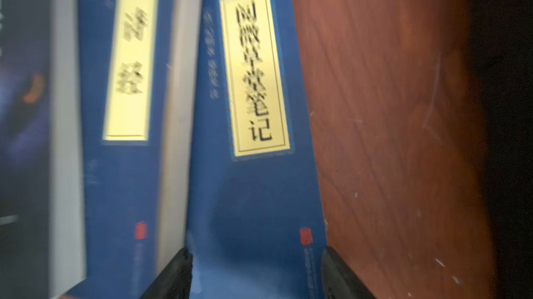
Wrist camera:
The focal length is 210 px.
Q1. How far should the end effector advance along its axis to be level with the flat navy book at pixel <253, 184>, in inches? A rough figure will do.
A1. Roughly 1 inch.

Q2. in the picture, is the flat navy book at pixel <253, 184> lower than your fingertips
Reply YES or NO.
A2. NO.

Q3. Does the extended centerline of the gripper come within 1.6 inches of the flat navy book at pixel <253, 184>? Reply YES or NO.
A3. YES.

